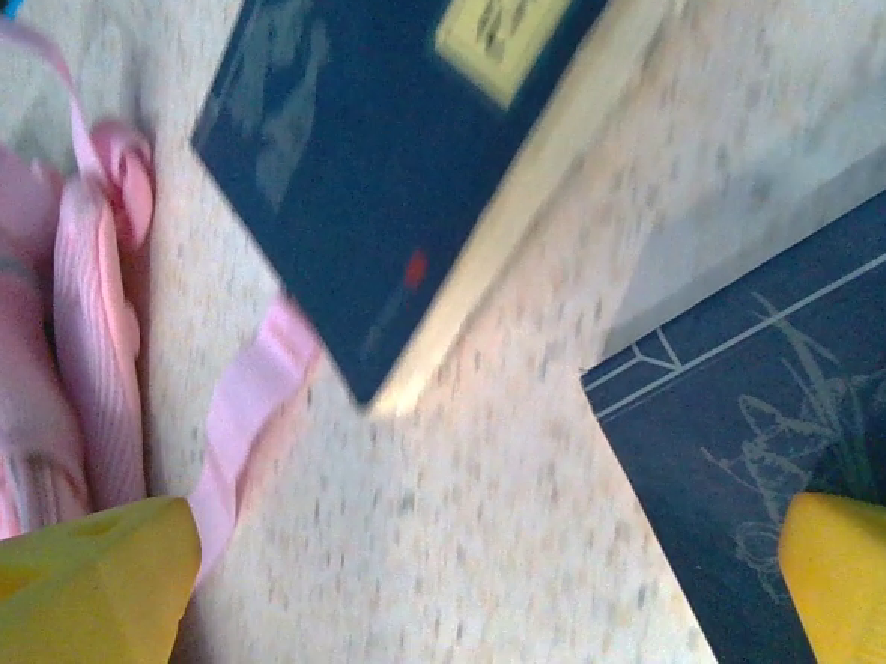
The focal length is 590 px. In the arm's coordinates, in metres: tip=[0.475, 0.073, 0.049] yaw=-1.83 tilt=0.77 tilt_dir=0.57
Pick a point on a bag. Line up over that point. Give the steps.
Bag: pixel (57, 318)
Where the gripper would land: (594, 475)
Gap right in the image: about -0.220 m
Gap up in the image: about 0.037 m
Image right, in the arm's axes = (cos(yaw), sin(yaw)) = (cos(-1.83), sin(-1.83)) = (-0.256, -0.967)
Image up, in the arm's axes = (-sin(yaw), cos(yaw)) = (0.967, -0.256)
Move = gap right * image right + gap up * image up = -0.220 * (-0.256, -0.967) + 0.037 * (0.967, -0.256) = (0.092, 0.203) m
Target = tip + move = (0.475, 0.073) + (0.092, 0.203) = (0.567, 0.276) m
Length of the move = sqrt(0.092^2 + 0.203^2) = 0.223 m
Lined up already (within 0.02 m)? 0.223 >= 0.02, so no
